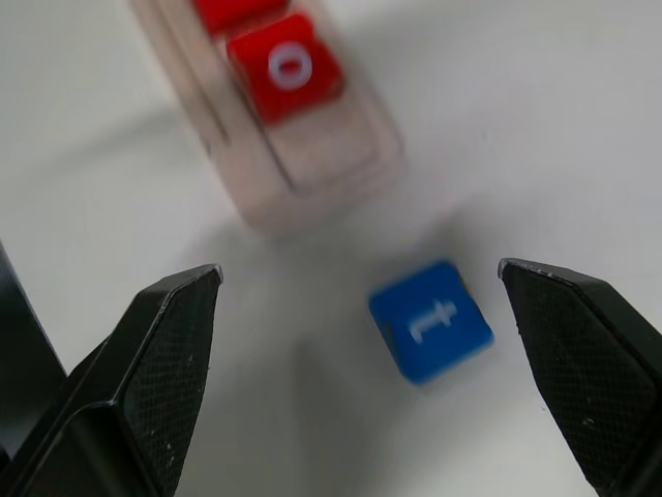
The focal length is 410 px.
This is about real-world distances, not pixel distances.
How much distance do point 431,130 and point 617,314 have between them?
105 mm

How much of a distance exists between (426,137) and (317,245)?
0.197 ft

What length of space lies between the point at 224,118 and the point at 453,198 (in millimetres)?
88

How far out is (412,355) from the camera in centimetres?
12.5

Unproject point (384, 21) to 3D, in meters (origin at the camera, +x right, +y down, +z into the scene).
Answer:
(0.023, -0.089, 0.160)

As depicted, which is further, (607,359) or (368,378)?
(368,378)

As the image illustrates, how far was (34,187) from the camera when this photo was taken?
135 mm

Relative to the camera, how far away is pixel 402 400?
0.431 ft

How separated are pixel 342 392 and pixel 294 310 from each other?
3.1cm

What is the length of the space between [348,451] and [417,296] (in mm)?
53

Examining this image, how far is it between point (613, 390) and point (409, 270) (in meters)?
0.08

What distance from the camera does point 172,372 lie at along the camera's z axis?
0.233 feet

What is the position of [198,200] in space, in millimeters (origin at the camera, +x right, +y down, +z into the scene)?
(-44, -16, 141)

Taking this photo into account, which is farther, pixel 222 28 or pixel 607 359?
pixel 222 28

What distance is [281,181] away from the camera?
14.3cm

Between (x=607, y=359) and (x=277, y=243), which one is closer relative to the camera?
(x=607, y=359)

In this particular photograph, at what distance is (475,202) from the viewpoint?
0.15 m

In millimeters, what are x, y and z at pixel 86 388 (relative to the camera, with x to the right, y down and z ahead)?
(-34, 20, 58)

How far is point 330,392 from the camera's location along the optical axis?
13.1cm

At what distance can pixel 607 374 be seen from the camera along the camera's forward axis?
0.07 metres

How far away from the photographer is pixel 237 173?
0.464 feet
